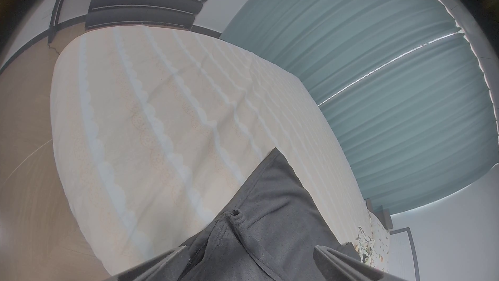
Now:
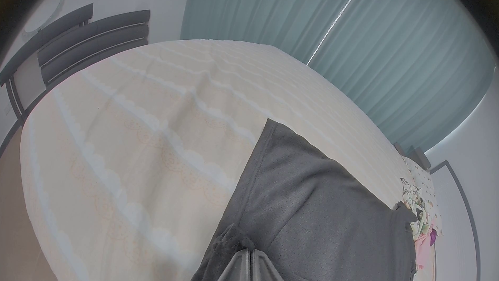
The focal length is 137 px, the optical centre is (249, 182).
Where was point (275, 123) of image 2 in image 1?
[278, 152]
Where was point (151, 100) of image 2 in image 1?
[203, 96]
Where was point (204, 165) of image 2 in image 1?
[230, 162]
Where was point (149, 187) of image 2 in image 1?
[195, 161]
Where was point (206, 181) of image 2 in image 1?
[229, 172]
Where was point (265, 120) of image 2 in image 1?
[272, 147]
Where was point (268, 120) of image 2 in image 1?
[275, 148]
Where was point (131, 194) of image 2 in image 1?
[181, 160]
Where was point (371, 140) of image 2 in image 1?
[343, 188]
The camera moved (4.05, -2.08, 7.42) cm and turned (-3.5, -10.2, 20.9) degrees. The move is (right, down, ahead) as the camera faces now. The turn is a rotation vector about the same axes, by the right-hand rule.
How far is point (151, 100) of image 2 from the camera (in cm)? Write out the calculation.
Match in image 1: (203, 96)
Lens distortion: too large to triangulate
Estimated depth ≈ 14.9 cm
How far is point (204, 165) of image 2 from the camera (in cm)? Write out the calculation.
Match in image 1: (230, 162)
Lens distortion: small
Without the rotation = (230, 162) rotated by (3.5, 10.2, -20.9) degrees = (247, 158)
Disparity in x = 247 − 204 = 43 px
Pixels from centre = 247 − 249 = -2 px
Depth = (focal length × move right − pixels from centre × move ahead) ÷ disparity = (137 × 4.05 − (-2) × 7.42) ÷ 43 = (554.85 − (-14.84)) ÷ 43 = 569.69 ÷ 43 = 13.2 cm
